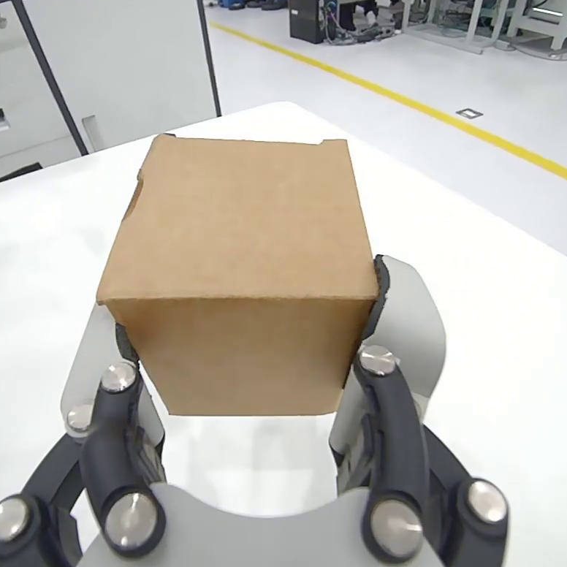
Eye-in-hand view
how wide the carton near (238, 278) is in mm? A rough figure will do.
77

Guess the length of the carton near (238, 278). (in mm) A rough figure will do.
111

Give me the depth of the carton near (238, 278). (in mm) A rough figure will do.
98

